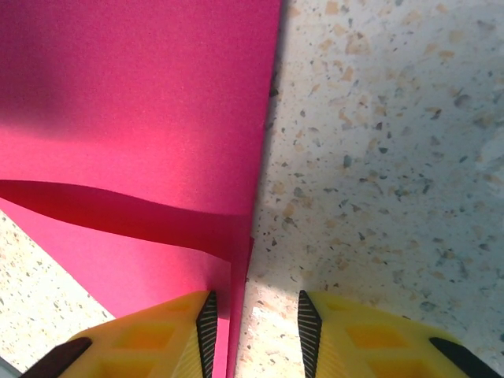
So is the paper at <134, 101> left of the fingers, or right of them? left
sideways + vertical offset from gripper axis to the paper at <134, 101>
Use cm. left: 3.7 cm and up: 5.6 cm
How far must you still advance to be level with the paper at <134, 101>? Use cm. approximately 2.7 cm
